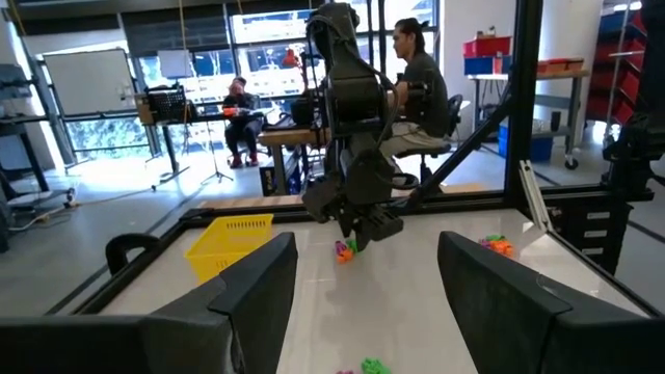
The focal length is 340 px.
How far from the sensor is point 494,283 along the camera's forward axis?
75 millimetres

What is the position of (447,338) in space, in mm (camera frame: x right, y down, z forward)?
(134, 178, 402)

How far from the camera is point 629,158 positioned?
0.671 m

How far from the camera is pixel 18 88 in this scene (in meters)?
3.155

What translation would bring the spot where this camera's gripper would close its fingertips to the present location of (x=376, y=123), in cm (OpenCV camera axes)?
(4.5, -10.9, 34.5)

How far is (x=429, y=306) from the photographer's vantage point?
0.458 metres

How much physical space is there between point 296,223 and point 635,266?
1.859 metres

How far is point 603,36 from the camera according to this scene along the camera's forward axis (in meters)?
3.510

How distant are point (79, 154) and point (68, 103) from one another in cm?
64.3

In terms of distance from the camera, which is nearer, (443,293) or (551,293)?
(551,293)

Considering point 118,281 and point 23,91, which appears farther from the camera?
point 23,91

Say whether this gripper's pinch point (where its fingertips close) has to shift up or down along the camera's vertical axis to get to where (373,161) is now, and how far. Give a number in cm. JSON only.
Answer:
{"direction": "up", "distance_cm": 5.4}

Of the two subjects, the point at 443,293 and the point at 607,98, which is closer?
the point at 443,293

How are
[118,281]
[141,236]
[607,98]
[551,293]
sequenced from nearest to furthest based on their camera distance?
1. [551,293]
2. [118,281]
3. [141,236]
4. [607,98]

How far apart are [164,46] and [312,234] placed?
388.3cm

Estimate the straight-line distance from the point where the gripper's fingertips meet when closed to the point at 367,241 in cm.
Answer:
39.2

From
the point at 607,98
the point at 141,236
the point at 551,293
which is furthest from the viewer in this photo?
the point at 607,98

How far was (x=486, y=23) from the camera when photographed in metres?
3.669

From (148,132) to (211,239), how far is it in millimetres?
3789

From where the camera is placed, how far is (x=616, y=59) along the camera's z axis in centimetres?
346.1

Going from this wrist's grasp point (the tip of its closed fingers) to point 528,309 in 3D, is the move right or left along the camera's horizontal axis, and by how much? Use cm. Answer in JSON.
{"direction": "right", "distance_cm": 2.7}

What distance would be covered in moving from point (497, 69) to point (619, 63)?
1.292 metres

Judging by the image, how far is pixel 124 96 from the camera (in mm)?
3493

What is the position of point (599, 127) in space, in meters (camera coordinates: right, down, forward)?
(2.891, -0.687, 3.660)

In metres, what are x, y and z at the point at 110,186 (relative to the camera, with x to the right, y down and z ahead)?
(-2.524, -0.037, 3.743)

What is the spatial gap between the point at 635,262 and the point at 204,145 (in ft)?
12.424

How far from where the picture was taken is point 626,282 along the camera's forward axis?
61.56 inches
